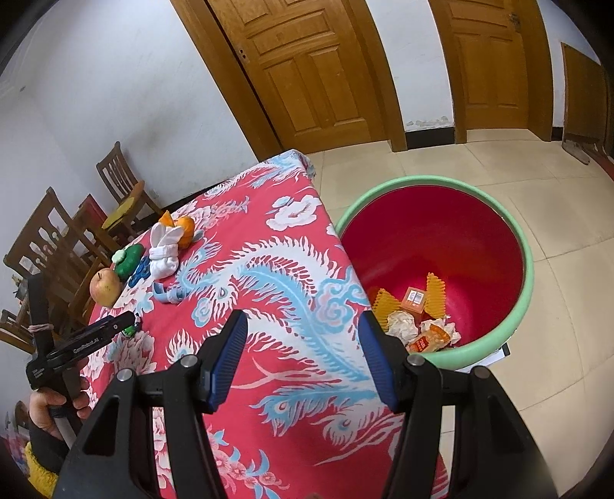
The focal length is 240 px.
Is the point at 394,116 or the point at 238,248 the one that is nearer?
the point at 238,248

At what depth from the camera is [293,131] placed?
1588 millimetres

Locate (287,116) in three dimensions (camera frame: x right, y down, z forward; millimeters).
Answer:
(-120, -988, 1496)

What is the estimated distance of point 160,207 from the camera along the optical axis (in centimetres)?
191.3

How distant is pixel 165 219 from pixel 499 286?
48.5 cm

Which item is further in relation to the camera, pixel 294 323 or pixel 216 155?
pixel 216 155

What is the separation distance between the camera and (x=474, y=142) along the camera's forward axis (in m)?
1.137

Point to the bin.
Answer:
(526, 291)

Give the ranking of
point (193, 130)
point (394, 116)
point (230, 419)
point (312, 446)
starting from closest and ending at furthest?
point (312, 446), point (230, 419), point (394, 116), point (193, 130)

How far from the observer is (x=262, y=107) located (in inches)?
57.61

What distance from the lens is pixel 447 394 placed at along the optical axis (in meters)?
0.061

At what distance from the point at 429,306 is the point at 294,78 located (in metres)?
1.580

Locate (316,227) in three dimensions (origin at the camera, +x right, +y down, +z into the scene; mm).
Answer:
(13, -30, 263)

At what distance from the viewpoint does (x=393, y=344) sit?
8.8 centimetres

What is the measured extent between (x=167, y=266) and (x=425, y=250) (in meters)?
0.409

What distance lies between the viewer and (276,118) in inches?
59.70

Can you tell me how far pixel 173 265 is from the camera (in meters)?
0.309

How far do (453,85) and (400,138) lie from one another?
1.730ft
